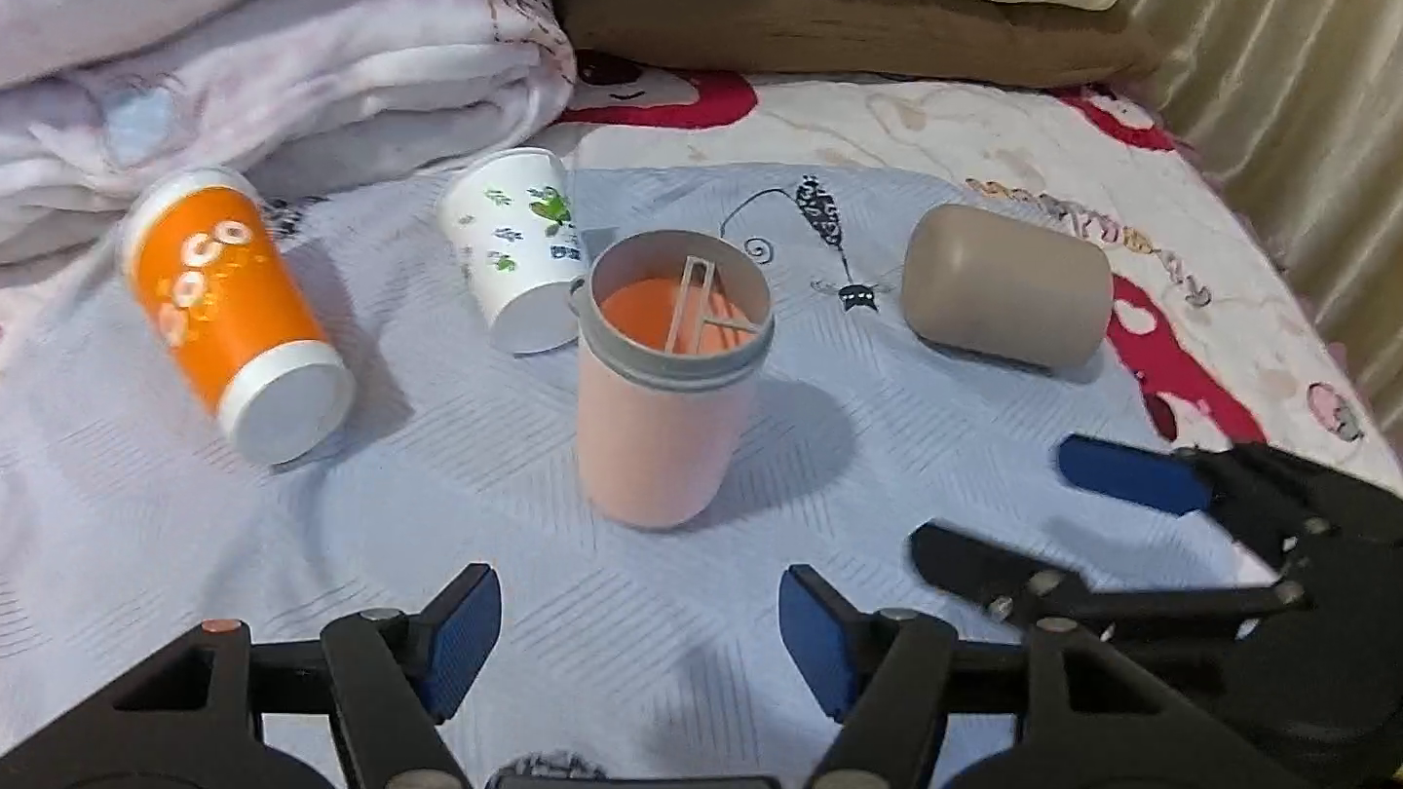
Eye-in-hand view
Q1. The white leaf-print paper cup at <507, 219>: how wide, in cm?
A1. 5.5

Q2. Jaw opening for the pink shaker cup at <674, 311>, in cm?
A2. 5.6

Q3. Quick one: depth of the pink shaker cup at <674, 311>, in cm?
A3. 22.7

